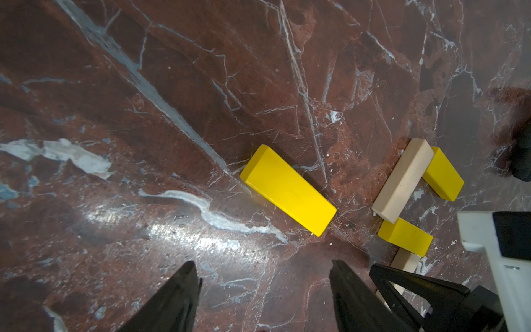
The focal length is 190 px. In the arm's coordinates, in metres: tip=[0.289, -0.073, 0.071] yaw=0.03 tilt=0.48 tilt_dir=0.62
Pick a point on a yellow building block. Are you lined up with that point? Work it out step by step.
Yellow building block: at (268, 173)
Going straight down, the gripper lands at: (234, 216)
Offset right in the picture ≈ 0.022 m
Offset up in the picture ≈ 0.034 m
Picture right, in the arm's axes = (cos(yaw), sin(yaw)) = (cos(0.03), sin(0.03)) = (1.000, 0.030)
Picture up, in the arm's axes = (-sin(yaw), cos(yaw)) = (-0.030, 1.000)
Move = offset right × picture right + offset up × picture up = 0.022 × (1.000, 0.030) + 0.034 × (-0.030, 1.000) = (0.021, 0.035) m
Goal = tip + move = (0.289, -0.073) + (0.021, 0.035) = (0.310, -0.038) m
Length of the move = √(0.021² + 0.035²) = 0.041 m
Lined up (within 0.02 m)? 0.041 ≥ 0.02, so no
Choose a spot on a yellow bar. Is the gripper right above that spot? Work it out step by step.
Yellow bar: at (401, 233)
Going straight down, the gripper lands at: (234, 216)
Offset right in the picture ≈ 0.193 m
Offset up in the picture ≈ -0.052 m
Picture right, in the arm's axes = (cos(yaw), sin(yaw)) = (cos(0.03), sin(0.03)) = (1.000, 0.030)
Picture up, in the arm's axes = (-sin(yaw), cos(yaw)) = (-0.030, 1.000)
Move = offset right × picture right + offset up × picture up = 0.193 × (1.000, 0.030) + (-0.052) × (-0.030, 1.000) = (0.195, -0.046) m
Goal = tip + move = (0.289, -0.073) + (0.195, -0.046) = (0.484, -0.119) m
Length of the move = √(0.195² + (-0.046)²) = 0.200 m
Lined up (within 0.02 m)? 0.200 ≥ 0.02, so no
